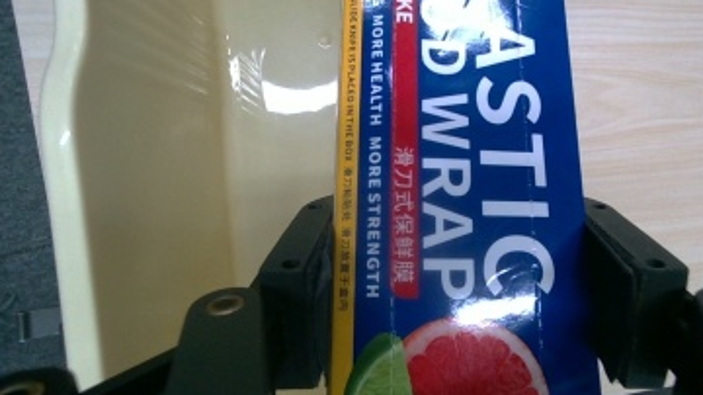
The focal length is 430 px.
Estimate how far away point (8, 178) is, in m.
0.867
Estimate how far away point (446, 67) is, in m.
0.094
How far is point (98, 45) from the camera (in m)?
0.149
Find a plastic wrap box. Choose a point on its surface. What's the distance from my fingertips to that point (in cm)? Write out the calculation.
Where the fingertips would meet: at (446, 227), depth ≈ 11.4 cm
Plastic wrap box: at (465, 208), depth ≈ 8.6 cm
Forward = object depth − fingertip depth = 8.6 − 11.4 = -2.8 cm
Right of the fingertips ≈ 0.2 cm
Down from the fingertips ≈ -0.6 cm
Total distance = √(forward² + right² + down²) = √((-2.8)² + 0.2² + (-0.6)²) = 2.9 cm
